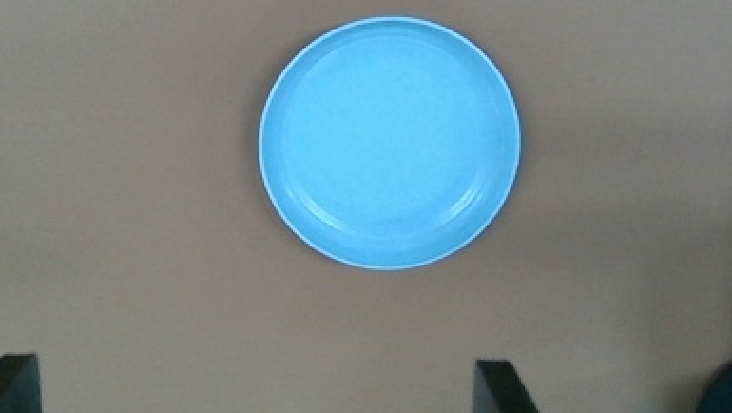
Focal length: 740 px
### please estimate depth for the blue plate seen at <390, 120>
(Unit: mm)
About 577 millimetres

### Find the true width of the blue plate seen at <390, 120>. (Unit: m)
About 0.201 metres

